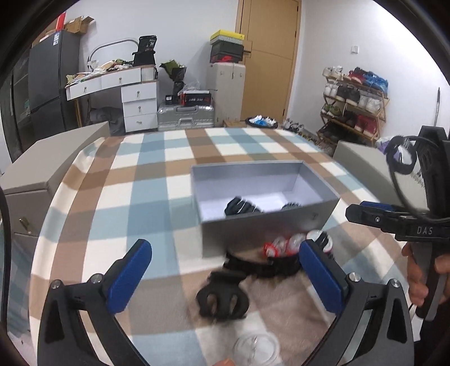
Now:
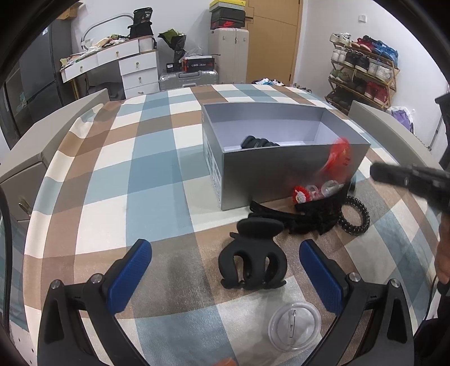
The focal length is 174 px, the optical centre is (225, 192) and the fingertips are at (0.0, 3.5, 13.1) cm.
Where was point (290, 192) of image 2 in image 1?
[262, 244]
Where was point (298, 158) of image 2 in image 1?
[271, 220]
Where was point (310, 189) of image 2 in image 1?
[279, 242]
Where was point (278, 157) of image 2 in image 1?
[252, 220]
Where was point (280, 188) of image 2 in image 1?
[254, 240]
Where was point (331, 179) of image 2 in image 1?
[299, 232]
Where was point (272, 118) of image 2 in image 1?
[254, 175]
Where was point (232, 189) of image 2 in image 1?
[212, 243]
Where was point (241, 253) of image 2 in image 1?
[214, 293]
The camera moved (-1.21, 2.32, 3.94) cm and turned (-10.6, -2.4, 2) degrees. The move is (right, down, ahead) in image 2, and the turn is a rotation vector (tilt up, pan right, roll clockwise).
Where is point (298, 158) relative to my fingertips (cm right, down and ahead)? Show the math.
In image 1: (271, 220)
Lens distortion: too large to triangulate
Depth by eye ≈ 13.0 cm
Right of the camera ≈ 5.9 cm
Down from the camera ≈ -2.7 cm
Offset = (right, down, depth) − fingertips = (5.9, -2.7, 13.0) − (0.0, 3.5, 13.1) = (5.9, -6.2, -0.1) cm
Would the fingertips close on that exact spot? no
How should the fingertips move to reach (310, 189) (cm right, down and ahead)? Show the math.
In image 1: (279, 242)
Lens distortion: too large to triangulate
Depth by eye ≈ 15.8 cm
Right of the camera ≈ 8.5 cm
Down from the camera ≈ -0.3 cm
Offset = (right, down, depth) − fingertips = (8.5, -0.3, 15.8) − (0.0, 3.5, 13.1) = (8.5, -3.8, 2.7) cm
Would the fingertips close on that exact spot? no
